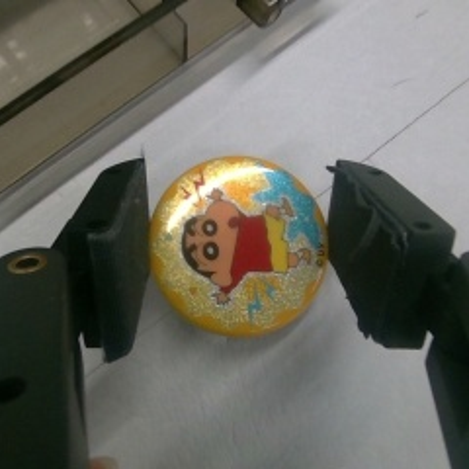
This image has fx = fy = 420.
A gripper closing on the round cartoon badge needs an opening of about 41mm.
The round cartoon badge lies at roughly 95mm from the camera.
